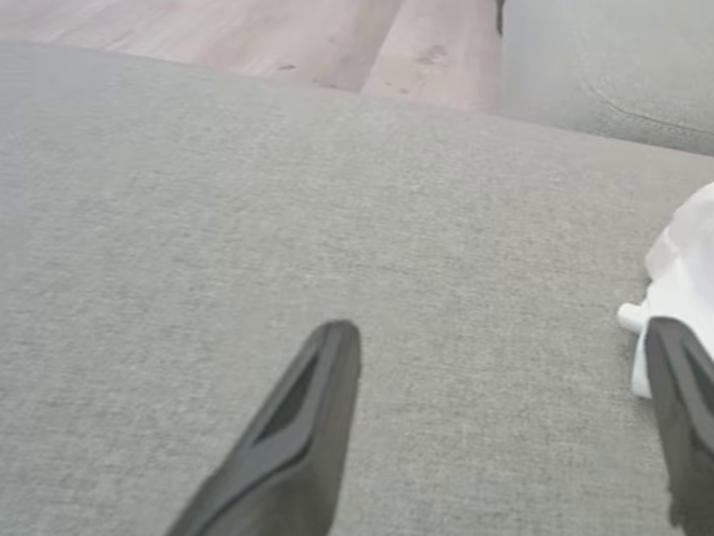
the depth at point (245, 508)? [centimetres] 7.6 centimetres.
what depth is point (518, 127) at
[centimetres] 42.1 centimetres.
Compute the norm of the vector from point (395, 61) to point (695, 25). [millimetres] 880 millimetres.
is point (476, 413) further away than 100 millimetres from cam Yes.
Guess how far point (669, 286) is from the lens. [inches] 9.7 inches.
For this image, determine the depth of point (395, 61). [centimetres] 152.1 centimetres.
